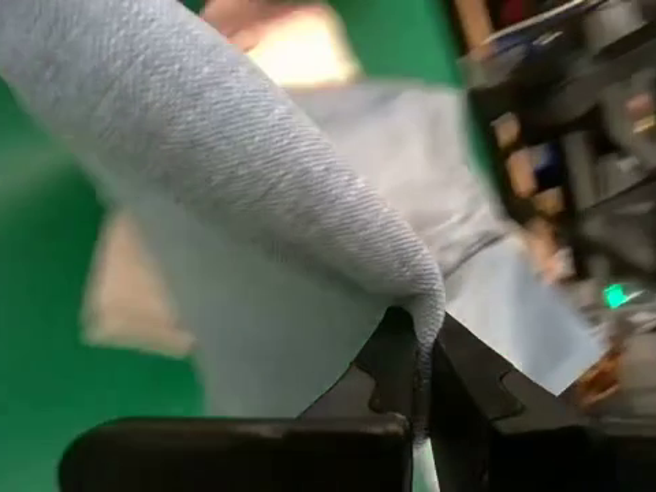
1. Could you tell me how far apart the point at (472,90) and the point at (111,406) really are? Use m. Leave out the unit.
0.623
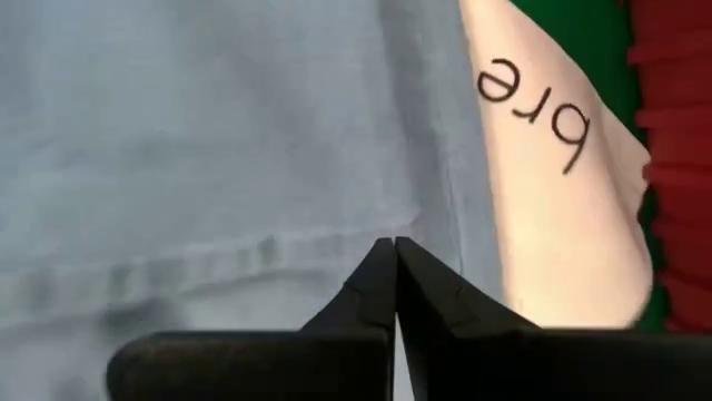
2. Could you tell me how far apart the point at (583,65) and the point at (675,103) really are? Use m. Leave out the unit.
0.045
